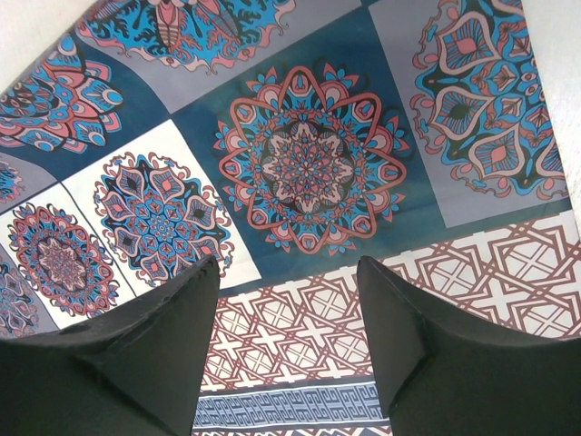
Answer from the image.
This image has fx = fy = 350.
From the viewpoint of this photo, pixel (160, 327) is 8 centimeters away.
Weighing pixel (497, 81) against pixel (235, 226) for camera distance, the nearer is pixel (497, 81).
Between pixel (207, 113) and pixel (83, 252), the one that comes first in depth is pixel (207, 113).
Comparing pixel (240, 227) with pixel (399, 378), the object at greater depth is pixel (240, 227).
